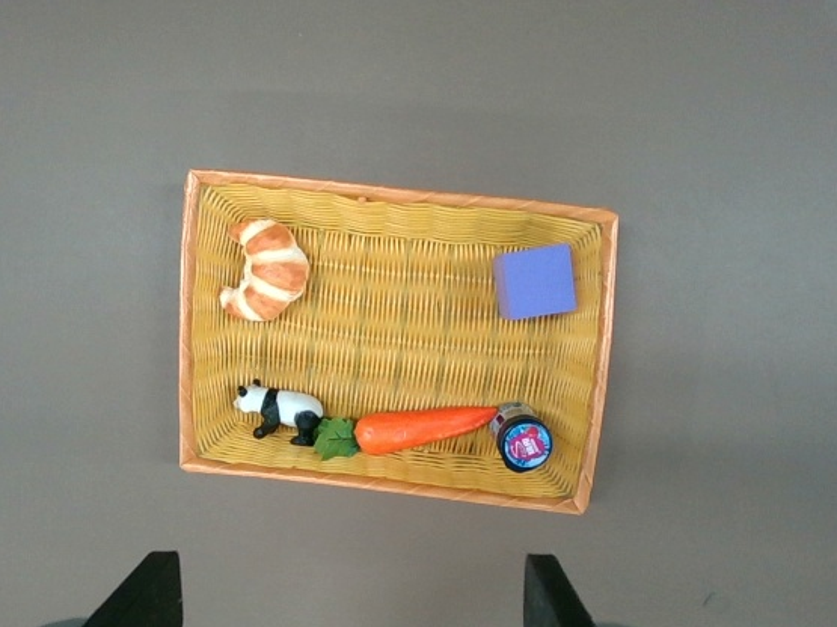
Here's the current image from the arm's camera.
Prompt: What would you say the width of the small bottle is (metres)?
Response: 0.044

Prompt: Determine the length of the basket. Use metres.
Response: 0.399

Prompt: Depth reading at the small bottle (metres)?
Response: 0.517

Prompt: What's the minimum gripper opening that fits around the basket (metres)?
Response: 0.280

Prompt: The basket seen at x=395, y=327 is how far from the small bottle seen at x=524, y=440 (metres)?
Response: 0.176

